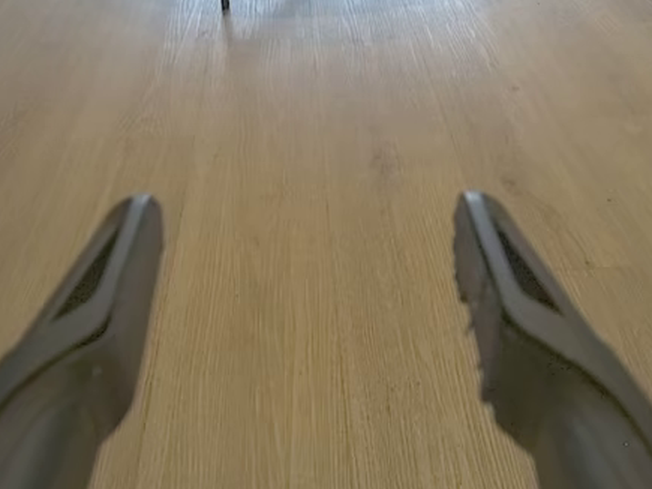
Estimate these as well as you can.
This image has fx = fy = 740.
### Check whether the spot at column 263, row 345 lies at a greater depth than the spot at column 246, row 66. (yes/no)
no

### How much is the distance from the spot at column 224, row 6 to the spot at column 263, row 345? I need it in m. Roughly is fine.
About 0.8 m.

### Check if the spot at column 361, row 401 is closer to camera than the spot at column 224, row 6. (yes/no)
yes

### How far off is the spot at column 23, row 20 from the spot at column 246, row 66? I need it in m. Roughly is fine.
0.5 m or so.

